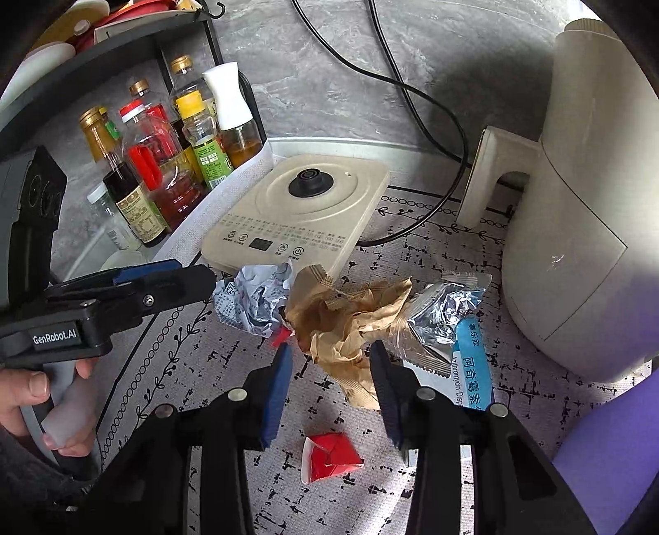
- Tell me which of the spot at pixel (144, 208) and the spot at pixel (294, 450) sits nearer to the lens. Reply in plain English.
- Of the spot at pixel (144, 208) and the spot at pixel (294, 450), nearest the camera position is the spot at pixel (294, 450).
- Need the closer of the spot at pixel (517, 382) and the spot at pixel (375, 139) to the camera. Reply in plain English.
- The spot at pixel (517, 382) and the spot at pixel (375, 139) differ in depth, and the closer of them is the spot at pixel (517, 382).
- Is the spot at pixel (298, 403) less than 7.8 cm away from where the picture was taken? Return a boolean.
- false
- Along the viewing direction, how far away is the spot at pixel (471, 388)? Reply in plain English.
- The camera sees the spot at pixel (471, 388) at a depth of 14.0 cm.
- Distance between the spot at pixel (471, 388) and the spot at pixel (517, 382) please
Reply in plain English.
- Between the spot at pixel (471, 388) and the spot at pixel (517, 382), the distance is 6.2 cm.
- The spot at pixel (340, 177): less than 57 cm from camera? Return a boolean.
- true
